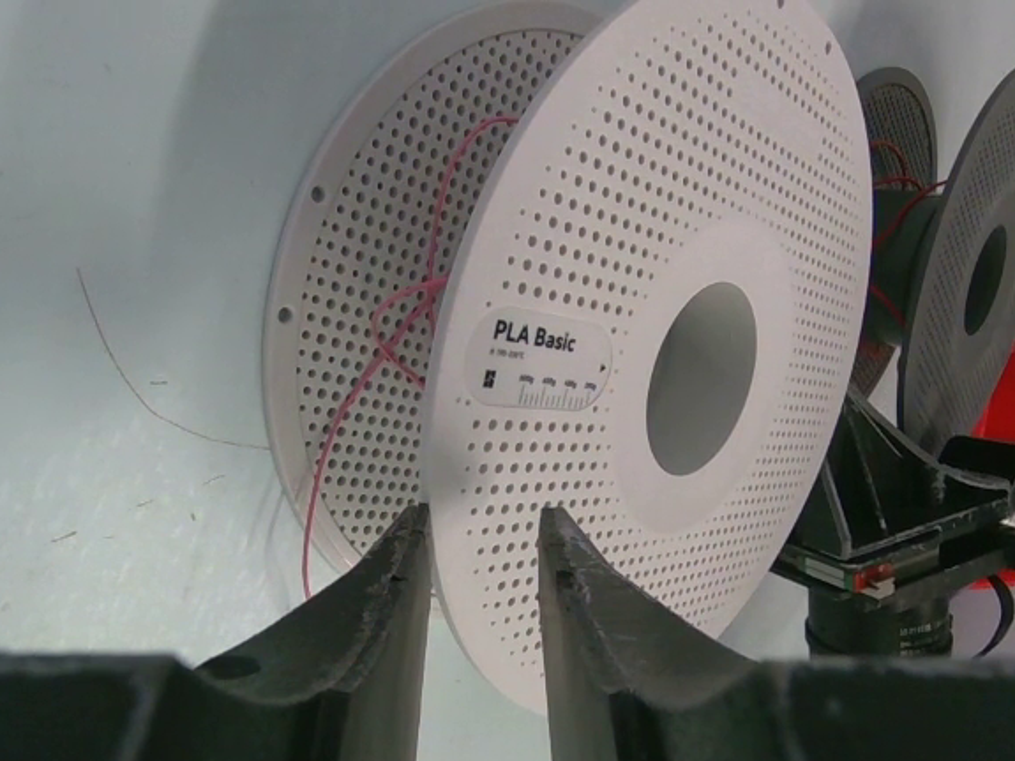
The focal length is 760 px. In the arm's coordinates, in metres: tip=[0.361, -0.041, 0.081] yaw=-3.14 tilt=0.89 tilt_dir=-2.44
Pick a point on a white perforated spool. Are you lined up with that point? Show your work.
White perforated spool: at (678, 184)
Going straight down, the gripper lands at: (466, 512)
Error right in the image ≈ 0.064 m
Error up in the image ≈ 0.062 m
Image right, in the arm's axes = (cos(yaw), sin(yaw)) = (cos(-3.14), sin(-3.14)) = (-1.000, -0.002)
Image up, in the arm's axes = (-sin(yaw), cos(yaw)) = (0.002, -1.000)
Move = error right × image right + error up × image up = 0.064 × (-1.000, -0.002) + 0.062 × (0.002, -1.000) = (-0.064, -0.062) m
Target = tip + move = (0.361, -0.041) + (-0.064, -0.062) = (0.297, -0.103) m
Length of the move = √((-0.064)² + (-0.062)²) = 0.089 m
Lined up (within 0.02 m)? 0.089 ≥ 0.02, so no
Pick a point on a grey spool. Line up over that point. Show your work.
Grey spool: at (985, 237)
Going straight down, the gripper lands at: (466, 512)
Error right in the image ≈ 0.320 m
Error up in the image ≈ 0.031 m
Image right, in the arm's axes = (cos(yaw), sin(yaw)) = (cos(-3.14), sin(-3.14)) = (-1.000, -0.002)
Image up, in the arm's axes = (-sin(yaw), cos(yaw)) = (0.002, -1.000)
Move = error right × image right + error up × image up = 0.320 × (-1.000, -0.002) + 0.031 × (0.002, -1.000) = (-0.320, -0.032) m
Target = tip + move = (0.361, -0.041) + (-0.320, -0.032) = (0.041, -0.073) m
Length of the move = √((-0.320)² + (-0.032)²) = 0.322 m
Lined up already (within 0.02 m)? 0.322 ≥ 0.02, so no
